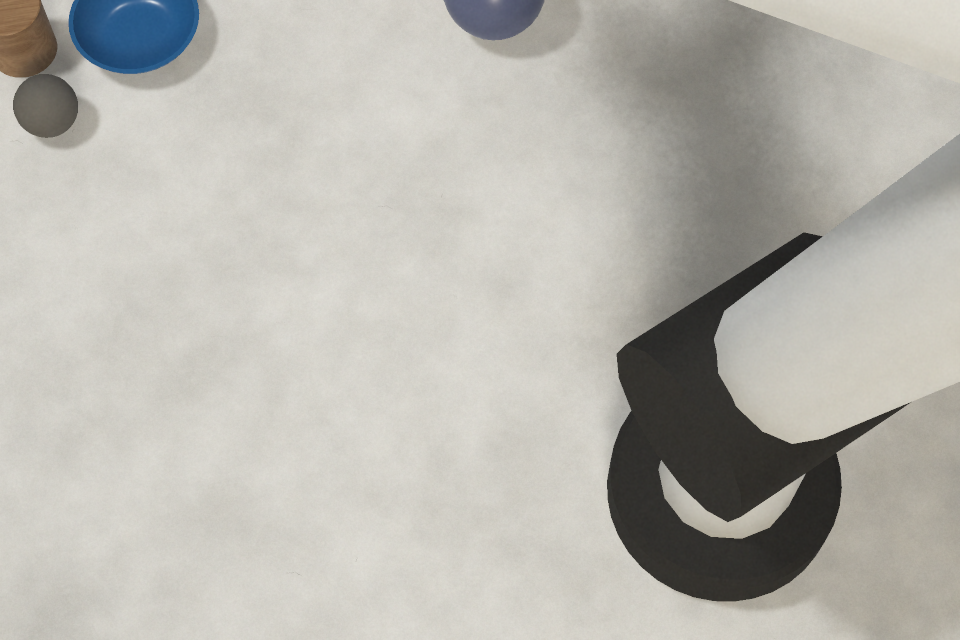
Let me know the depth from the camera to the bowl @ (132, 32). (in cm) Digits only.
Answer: 112.9
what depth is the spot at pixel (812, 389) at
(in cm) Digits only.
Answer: 70.5
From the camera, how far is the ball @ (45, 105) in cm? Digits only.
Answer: 106.8
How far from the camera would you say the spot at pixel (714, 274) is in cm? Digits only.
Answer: 106.3
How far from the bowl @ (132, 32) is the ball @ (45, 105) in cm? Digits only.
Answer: 9.2
